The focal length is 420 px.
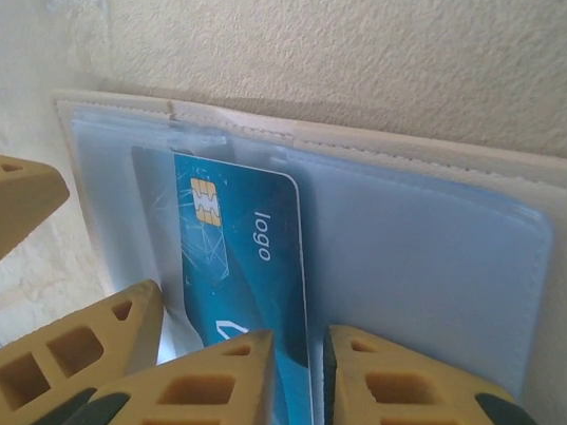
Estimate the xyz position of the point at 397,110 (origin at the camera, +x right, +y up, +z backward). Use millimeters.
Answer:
(20, 18, -70)

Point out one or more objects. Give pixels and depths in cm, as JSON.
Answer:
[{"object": "blue credit card", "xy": [247, 252], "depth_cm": 9.5}]

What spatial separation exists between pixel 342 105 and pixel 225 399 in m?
0.057

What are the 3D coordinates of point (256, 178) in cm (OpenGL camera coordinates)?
(-0.6, 0.7, -8.6)

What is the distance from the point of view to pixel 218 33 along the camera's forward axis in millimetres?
91

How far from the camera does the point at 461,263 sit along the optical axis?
70 millimetres

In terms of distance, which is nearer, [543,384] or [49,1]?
[543,384]

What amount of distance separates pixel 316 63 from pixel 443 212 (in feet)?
0.118

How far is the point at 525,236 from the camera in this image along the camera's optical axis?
6.2cm

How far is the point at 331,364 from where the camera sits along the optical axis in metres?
0.084

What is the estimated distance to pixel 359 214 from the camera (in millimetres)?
79

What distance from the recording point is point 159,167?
10.7cm

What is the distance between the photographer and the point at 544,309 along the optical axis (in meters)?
0.065

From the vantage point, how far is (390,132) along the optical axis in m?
0.072

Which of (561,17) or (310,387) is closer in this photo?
(561,17)

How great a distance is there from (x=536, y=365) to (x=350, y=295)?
3.5 centimetres

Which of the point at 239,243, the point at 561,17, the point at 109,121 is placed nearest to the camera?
the point at 561,17
